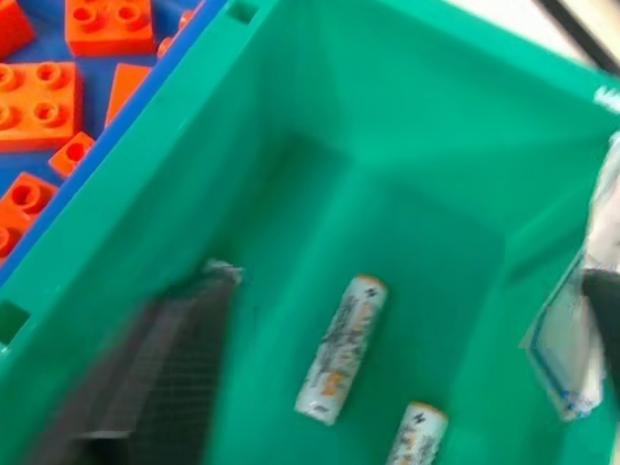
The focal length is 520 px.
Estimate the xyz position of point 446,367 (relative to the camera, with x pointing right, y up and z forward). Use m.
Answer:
(0.050, -0.050, 0.187)

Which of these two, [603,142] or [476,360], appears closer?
[603,142]

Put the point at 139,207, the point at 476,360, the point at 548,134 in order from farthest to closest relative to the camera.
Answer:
the point at 476,360 → the point at 548,134 → the point at 139,207

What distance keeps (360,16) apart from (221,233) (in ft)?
0.29

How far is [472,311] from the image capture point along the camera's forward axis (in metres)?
0.20

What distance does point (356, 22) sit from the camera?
143 mm

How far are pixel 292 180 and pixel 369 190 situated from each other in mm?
31

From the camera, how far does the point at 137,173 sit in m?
0.11

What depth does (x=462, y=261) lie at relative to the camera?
0.660 feet

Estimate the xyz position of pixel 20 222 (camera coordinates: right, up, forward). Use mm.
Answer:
(-95, 3, 172)

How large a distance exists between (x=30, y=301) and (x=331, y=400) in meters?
0.10

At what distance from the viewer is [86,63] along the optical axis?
0.687ft

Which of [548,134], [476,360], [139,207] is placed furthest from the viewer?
[476,360]

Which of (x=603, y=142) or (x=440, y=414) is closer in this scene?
(x=603, y=142)

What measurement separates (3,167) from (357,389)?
151 millimetres

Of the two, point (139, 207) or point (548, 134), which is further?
point (548, 134)

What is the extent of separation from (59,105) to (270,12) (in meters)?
0.10

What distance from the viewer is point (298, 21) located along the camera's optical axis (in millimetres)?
148

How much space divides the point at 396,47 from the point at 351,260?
0.08 metres

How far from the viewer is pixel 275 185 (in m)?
0.21

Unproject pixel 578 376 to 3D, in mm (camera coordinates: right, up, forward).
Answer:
(54, -29, 101)

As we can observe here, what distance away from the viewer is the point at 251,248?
7.70 inches

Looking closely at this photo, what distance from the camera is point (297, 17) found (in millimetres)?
146
